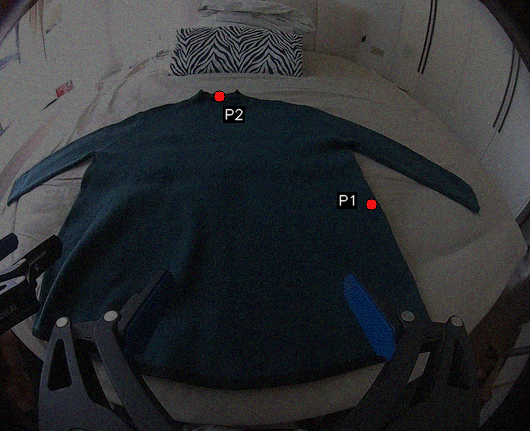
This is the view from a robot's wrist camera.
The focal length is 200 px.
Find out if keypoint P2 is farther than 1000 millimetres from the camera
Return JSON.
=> {"answer": false}
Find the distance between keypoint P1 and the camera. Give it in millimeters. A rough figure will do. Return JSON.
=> {"answer_mm": 283}
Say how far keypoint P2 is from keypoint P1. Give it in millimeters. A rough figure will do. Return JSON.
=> {"answer_mm": 442}
